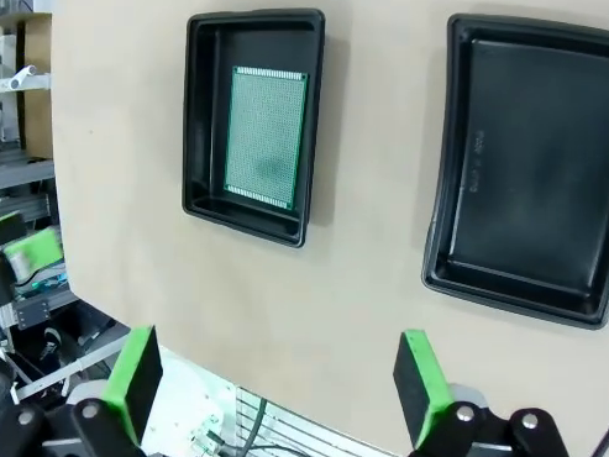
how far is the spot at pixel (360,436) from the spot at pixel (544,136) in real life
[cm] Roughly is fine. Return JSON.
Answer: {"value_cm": 33}
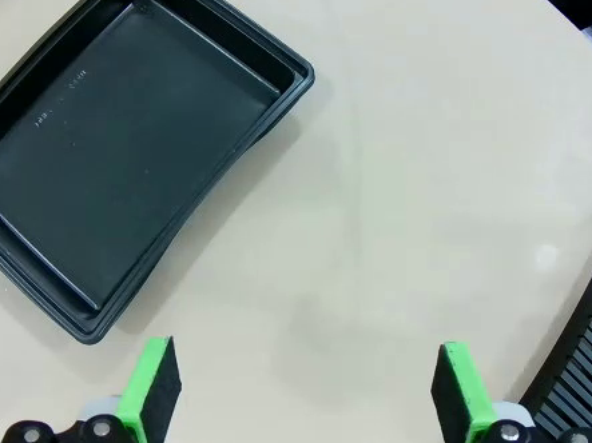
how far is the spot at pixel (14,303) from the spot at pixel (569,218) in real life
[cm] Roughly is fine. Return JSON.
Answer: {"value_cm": 36}
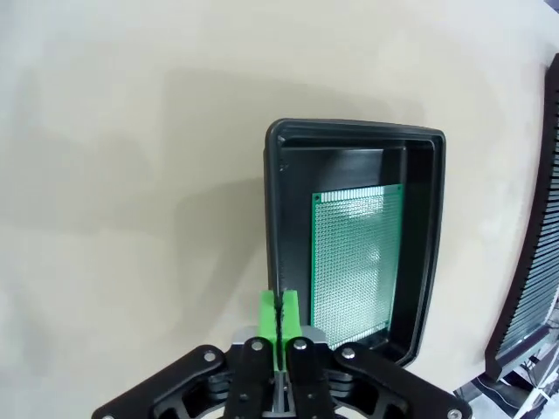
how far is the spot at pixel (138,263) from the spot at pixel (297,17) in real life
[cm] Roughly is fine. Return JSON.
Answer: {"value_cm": 19}
